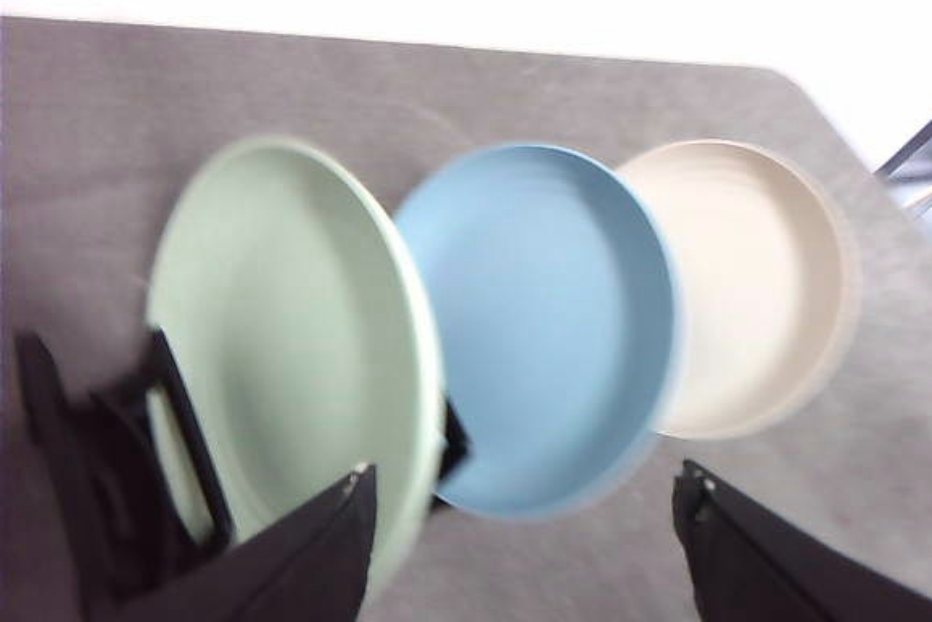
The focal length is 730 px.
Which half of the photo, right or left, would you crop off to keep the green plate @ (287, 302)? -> right
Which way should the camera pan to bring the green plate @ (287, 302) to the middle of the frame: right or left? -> left
